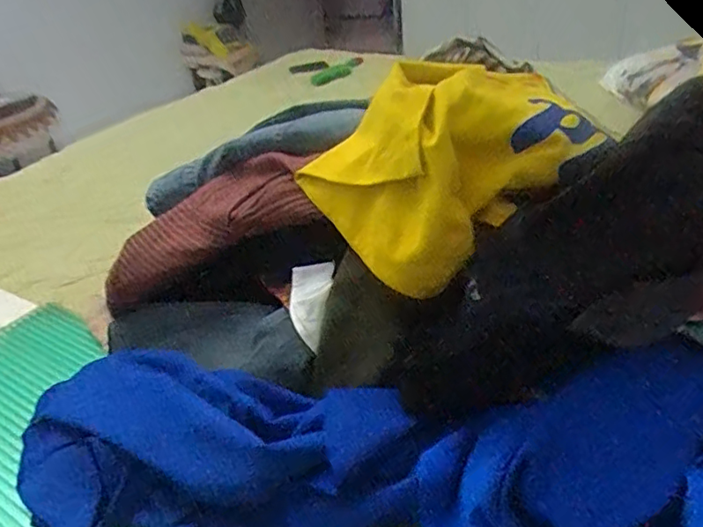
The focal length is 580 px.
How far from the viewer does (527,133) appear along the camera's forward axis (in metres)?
0.479

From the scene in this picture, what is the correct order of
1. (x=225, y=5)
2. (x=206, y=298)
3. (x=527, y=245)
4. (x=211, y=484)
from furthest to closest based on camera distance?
(x=225, y=5), (x=206, y=298), (x=211, y=484), (x=527, y=245)

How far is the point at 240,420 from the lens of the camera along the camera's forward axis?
53.6cm

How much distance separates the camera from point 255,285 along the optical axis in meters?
0.642

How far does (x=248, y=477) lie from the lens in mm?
507

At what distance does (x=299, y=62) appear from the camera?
79.68 inches

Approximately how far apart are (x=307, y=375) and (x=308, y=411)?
36 mm

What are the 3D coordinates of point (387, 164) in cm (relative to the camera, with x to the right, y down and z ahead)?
(3.1, -8.5, 49.4)

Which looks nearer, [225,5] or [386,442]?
[386,442]

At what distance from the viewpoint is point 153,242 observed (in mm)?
636

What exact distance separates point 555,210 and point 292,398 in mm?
288

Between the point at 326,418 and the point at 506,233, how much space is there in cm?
22.5

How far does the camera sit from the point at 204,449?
53.3 centimetres

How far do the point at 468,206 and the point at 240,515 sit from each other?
1.097 feet

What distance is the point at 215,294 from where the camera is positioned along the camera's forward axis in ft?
2.164

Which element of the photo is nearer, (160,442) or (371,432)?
(371,432)

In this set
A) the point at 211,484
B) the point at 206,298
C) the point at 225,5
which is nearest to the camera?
the point at 211,484

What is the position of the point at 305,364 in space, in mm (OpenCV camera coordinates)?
(-44, 96, 550)

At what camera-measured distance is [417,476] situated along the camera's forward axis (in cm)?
48.0

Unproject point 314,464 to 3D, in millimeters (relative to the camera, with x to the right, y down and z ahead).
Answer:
(-32, 171, 491)

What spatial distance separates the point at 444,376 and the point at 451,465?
0.236ft

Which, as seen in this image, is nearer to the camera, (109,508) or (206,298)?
(109,508)

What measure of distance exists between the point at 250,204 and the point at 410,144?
0.726 feet
